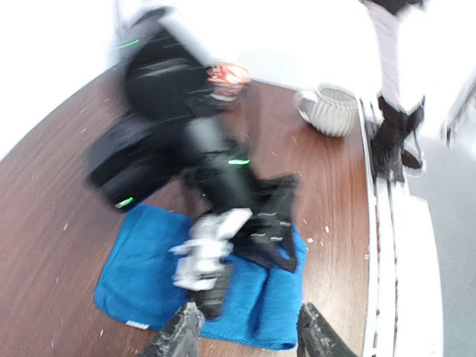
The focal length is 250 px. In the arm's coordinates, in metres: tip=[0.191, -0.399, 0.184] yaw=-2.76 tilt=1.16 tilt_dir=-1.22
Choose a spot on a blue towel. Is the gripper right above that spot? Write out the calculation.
Blue towel: at (136, 293)
Going straight down, the gripper lands at: (237, 349)
Gap right in the image ≈ -0.112 m
Gap up in the image ≈ 0.050 m
Image right, in the arm's axes = (cos(yaw), sin(yaw)) = (cos(-2.76), sin(-2.76)) = (-0.928, -0.372)
Image up, in the arm's axes = (-sin(yaw), cos(yaw)) = (0.372, -0.928)
Move = gap right × image right + gap up × image up = -0.112 × (-0.928, -0.372) + 0.050 × (0.372, -0.928) = (0.123, -0.005) m
Target = tip + move = (0.191, -0.399) + (0.123, -0.005) = (0.314, -0.404) m
Length of the move = √(0.123² + (-0.005)²) = 0.123 m
Lined up (within 0.02 m)? 0.123 ≥ 0.02, so no
